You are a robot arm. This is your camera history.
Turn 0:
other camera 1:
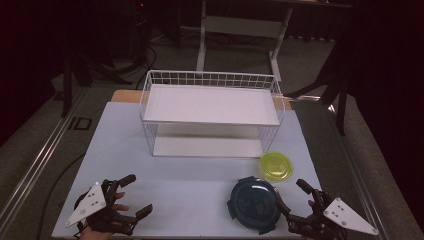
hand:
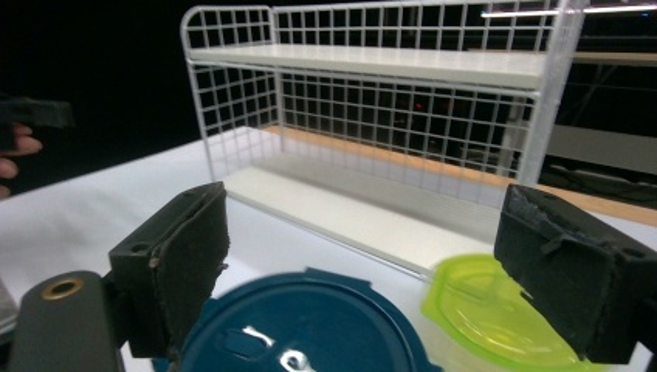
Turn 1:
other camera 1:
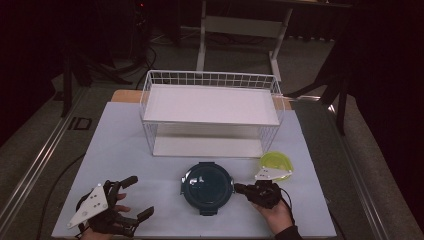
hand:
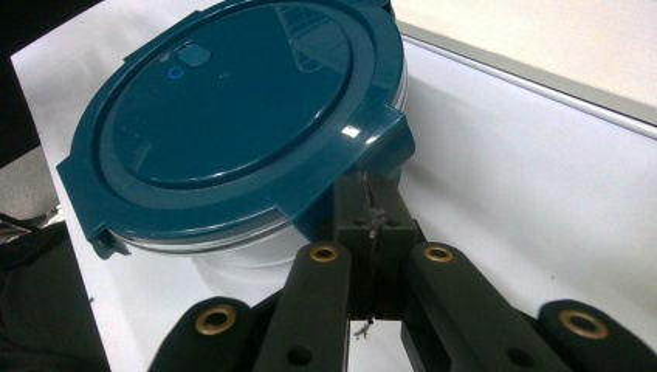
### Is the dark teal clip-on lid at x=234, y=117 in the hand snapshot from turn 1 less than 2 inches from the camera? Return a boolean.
false

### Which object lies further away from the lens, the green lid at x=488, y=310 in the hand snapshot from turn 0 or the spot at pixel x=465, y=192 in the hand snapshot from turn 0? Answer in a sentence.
Between the green lid at x=488, y=310 in the hand snapshot from turn 0 and the spot at pixel x=465, y=192 in the hand snapshot from turn 0, the object deeper in the scene is the spot at pixel x=465, y=192 in the hand snapshot from turn 0.

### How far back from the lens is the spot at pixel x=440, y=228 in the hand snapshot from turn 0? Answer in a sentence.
The spot at pixel x=440, y=228 in the hand snapshot from turn 0 appears at a camera distance of 15.2 inches.

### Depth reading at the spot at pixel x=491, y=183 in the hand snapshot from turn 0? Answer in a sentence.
Along the camera's viewing axis, the spot at pixel x=491, y=183 in the hand snapshot from turn 0 is 19.9 inches out.

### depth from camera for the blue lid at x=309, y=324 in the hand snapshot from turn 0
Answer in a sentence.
The camera sees the blue lid at x=309, y=324 in the hand snapshot from turn 0 at a depth of 8.2 inches.

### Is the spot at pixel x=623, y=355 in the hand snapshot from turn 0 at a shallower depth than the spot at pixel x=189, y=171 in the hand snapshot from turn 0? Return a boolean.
true

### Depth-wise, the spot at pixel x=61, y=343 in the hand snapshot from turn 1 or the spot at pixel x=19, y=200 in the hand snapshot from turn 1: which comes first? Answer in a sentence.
For the spot at pixel x=61, y=343 in the hand snapshot from turn 1 versus the spot at pixel x=19, y=200 in the hand snapshot from turn 1, closer to the camera is the spot at pixel x=61, y=343 in the hand snapshot from turn 1.

